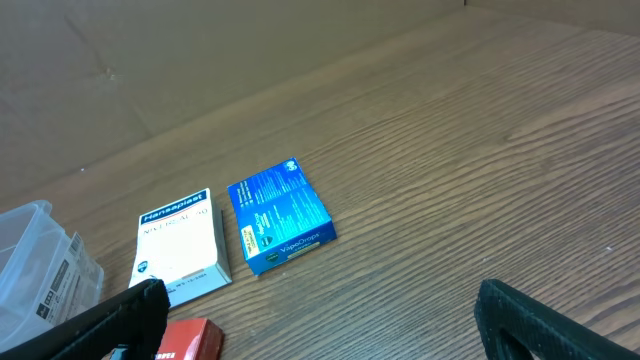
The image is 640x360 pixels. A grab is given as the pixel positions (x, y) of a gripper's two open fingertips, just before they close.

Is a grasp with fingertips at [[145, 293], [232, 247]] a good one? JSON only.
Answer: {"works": true}

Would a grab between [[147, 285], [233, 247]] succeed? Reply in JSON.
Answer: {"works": true}

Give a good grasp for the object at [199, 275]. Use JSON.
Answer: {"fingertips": [[148, 275], [230, 229]]}

